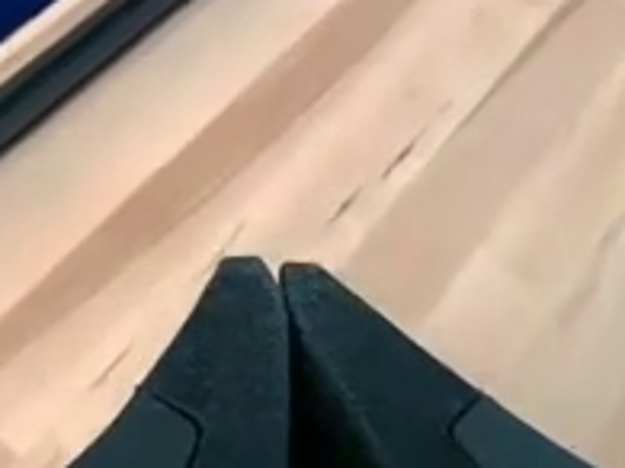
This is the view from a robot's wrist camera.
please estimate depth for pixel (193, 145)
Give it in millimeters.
477 mm

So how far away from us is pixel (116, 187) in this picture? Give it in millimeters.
457 mm

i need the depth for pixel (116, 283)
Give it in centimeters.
43.7 cm

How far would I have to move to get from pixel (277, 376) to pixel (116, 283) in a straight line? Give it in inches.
14.4 in

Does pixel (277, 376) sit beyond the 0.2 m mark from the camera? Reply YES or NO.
NO

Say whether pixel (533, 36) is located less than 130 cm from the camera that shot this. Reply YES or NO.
YES

